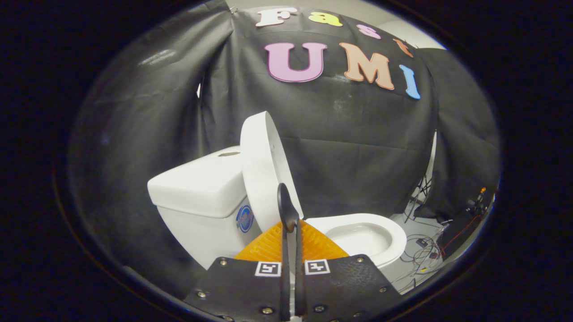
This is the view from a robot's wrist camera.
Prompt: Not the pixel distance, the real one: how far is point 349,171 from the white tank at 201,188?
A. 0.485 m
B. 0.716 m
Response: B.

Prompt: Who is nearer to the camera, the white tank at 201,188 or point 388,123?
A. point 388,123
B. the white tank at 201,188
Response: B.

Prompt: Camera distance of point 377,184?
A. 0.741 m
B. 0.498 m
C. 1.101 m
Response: A.

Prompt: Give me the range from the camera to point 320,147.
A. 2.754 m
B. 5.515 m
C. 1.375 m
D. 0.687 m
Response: D.

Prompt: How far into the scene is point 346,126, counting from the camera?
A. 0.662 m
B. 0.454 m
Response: A.

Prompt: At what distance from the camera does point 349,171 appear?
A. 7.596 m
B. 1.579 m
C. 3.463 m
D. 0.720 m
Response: D.

